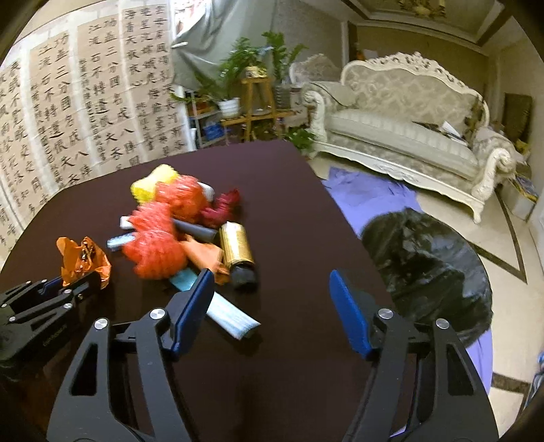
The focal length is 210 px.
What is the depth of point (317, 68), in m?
2.734
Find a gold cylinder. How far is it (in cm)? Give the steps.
Pixel: (235, 246)
Opposite edges: (221, 247), (247, 241)
Size in the image = sqrt((247 - 221)**2 + (247 - 241)**2) = 27 px
Real size ~ 2.4 cm
Distance from the camera = focal length * real size / size in the image = 210 * 2.4 / 27 = 18.7 cm
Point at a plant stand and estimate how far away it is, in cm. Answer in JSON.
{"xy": [276, 114], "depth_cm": 134.8}
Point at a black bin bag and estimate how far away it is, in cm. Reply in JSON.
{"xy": [433, 275], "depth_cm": 29.4}
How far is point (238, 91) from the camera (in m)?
1.285
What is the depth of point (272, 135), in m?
1.525
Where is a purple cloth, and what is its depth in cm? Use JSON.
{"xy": [363, 197], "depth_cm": 130.9}
